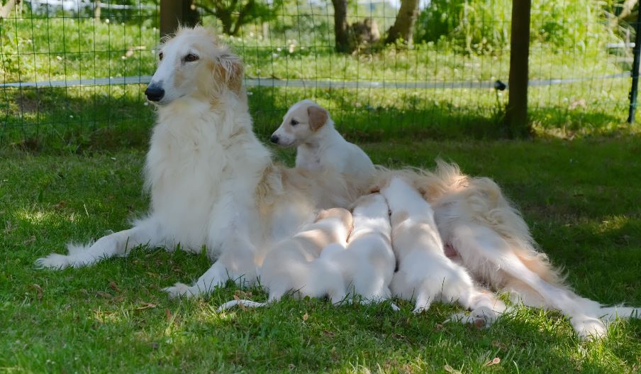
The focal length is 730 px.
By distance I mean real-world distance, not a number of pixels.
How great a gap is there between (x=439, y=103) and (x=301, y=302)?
6546mm

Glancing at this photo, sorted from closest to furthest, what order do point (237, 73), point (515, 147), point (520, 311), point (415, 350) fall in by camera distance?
1. point (415, 350)
2. point (520, 311)
3. point (237, 73)
4. point (515, 147)

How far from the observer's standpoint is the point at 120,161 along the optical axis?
22.3 ft

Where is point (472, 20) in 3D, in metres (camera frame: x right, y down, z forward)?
(2.78, -3.03, 13.43)

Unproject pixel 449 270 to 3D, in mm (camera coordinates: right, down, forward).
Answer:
(703, 457, 4009)

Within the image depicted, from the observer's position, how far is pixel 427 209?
15.6ft

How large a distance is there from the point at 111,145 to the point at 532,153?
4.48m

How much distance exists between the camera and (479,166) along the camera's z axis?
7.33m

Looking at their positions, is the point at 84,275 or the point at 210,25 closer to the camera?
the point at 84,275

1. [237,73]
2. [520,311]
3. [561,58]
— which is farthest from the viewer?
[561,58]

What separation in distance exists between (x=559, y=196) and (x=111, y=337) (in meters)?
4.61

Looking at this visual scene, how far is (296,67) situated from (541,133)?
3.74m

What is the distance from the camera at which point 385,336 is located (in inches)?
137

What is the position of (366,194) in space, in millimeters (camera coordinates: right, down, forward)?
(323, 55, 5172)

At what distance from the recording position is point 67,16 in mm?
13772

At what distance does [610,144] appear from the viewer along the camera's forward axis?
8.54 metres

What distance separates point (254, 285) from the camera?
163 inches

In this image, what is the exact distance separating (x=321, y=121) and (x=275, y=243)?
6.68 ft

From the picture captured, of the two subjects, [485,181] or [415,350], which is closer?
[415,350]

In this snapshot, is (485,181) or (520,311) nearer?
(520,311)

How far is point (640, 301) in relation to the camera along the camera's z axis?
14.3 ft

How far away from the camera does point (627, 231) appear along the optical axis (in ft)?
18.7

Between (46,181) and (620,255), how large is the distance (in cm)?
439
